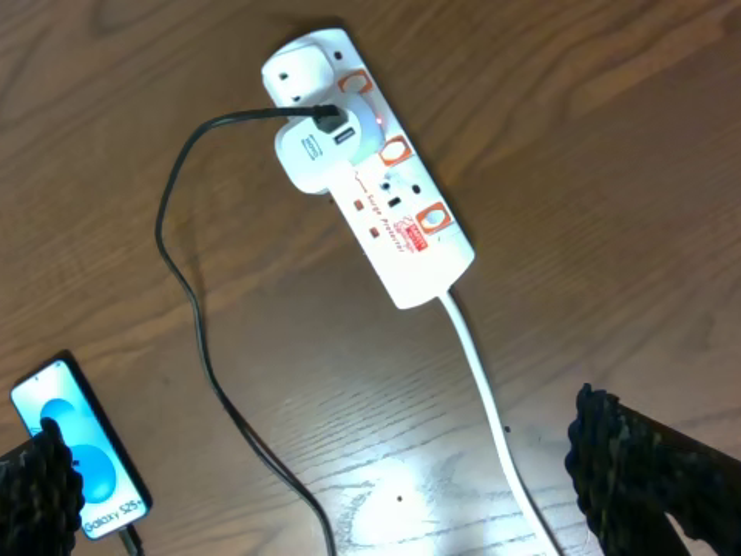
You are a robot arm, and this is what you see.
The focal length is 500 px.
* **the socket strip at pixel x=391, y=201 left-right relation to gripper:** Right
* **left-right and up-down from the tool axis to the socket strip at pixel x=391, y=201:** Right 5.8 centimetres, down 2.6 centimetres
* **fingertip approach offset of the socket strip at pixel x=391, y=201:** 26.6 centimetres
